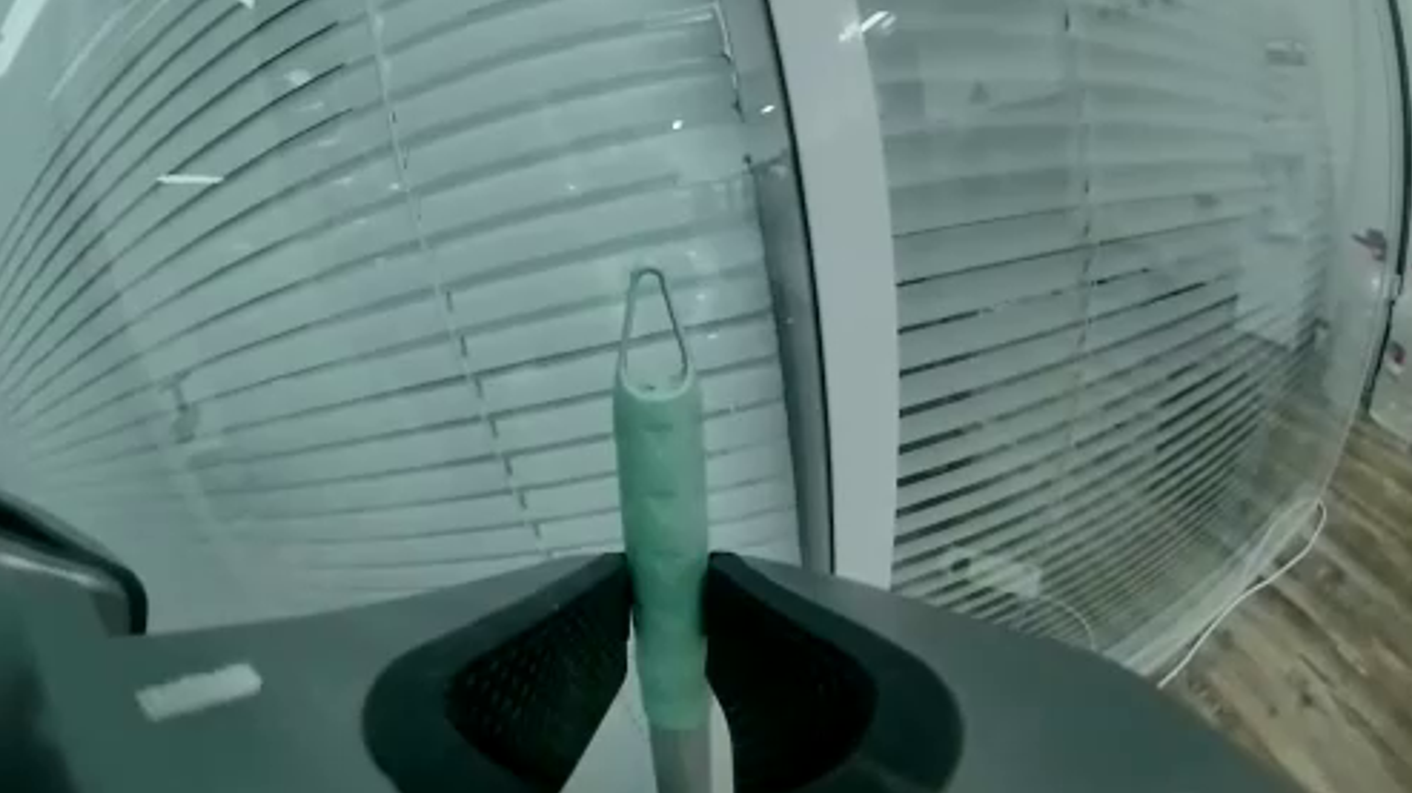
[request] Set the gripper width for the teal handle near (x=657, y=410): how wide is it? Use a full sentence.
[reply] The teal handle near (x=657, y=410) measures 20 mm across.
